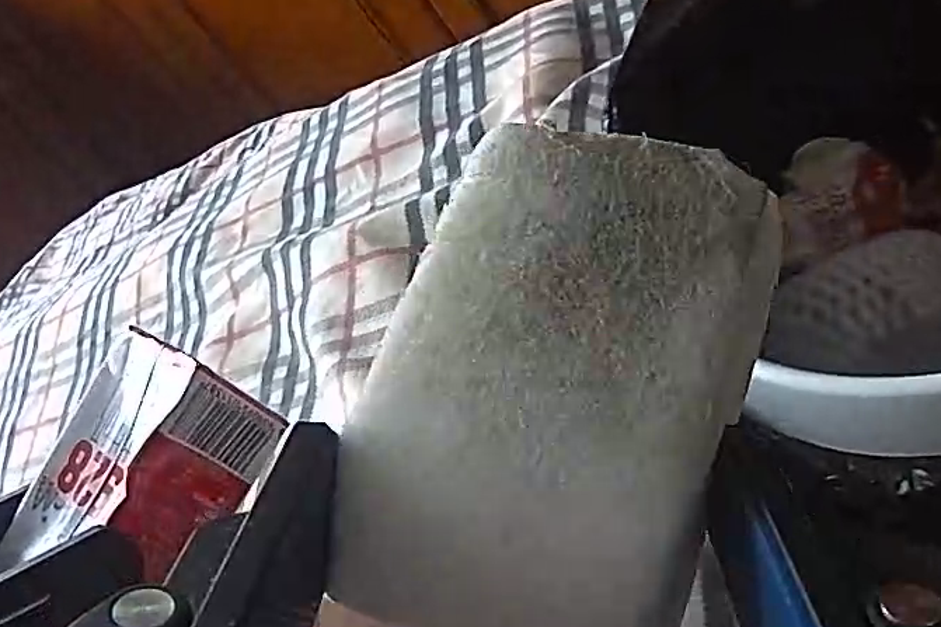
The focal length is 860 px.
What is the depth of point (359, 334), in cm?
28.7
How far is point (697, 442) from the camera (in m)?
0.109
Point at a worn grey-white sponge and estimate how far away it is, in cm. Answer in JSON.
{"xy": [558, 380], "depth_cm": 11.3}
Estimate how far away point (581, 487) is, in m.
0.107
